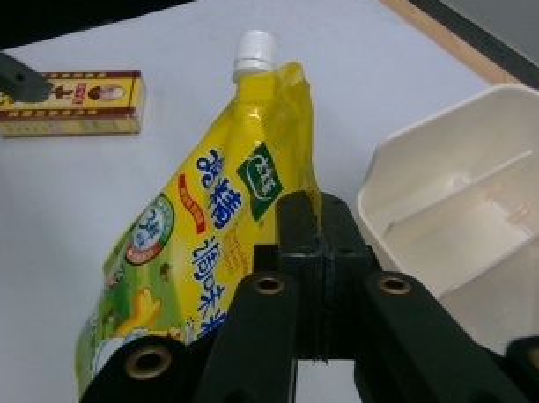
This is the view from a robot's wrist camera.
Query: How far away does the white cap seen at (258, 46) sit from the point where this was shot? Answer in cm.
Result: about 17.3 centimetres
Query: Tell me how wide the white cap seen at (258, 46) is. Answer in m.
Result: about 0.018 metres
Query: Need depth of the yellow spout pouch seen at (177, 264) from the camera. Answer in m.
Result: about 0.183 metres
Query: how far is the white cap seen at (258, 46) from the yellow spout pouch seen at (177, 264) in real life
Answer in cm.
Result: about 10.8 centimetres
